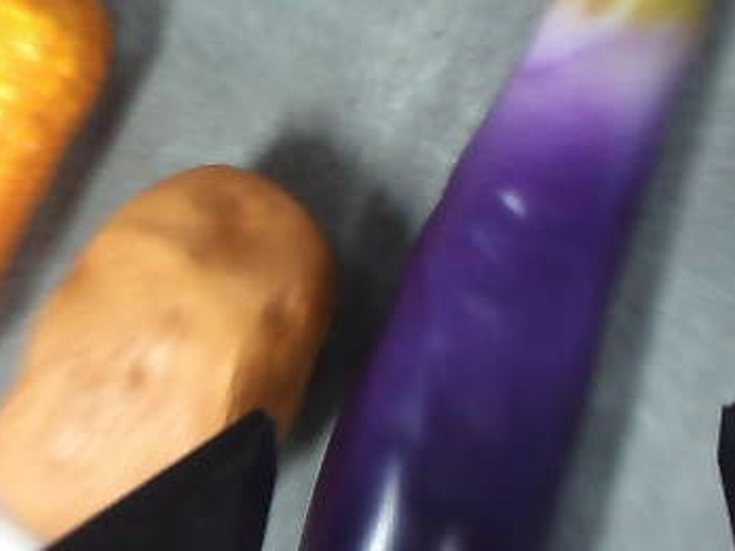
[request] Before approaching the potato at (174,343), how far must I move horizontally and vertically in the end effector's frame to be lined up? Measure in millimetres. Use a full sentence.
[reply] The sideways and vertical offset from the gripper's axis to the potato at (174,343) is 66 mm left and 22 mm down.
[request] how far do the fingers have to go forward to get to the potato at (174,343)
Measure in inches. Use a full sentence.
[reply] Along the tool axis, the potato at (174,343) sits beyond the tool tip by 2.6 in.
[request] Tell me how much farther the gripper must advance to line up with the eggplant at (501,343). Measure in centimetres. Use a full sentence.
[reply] Along the gripper's pointing direction, the eggplant at (501,343) lies ahead of the fingertips by 5.1 cm.
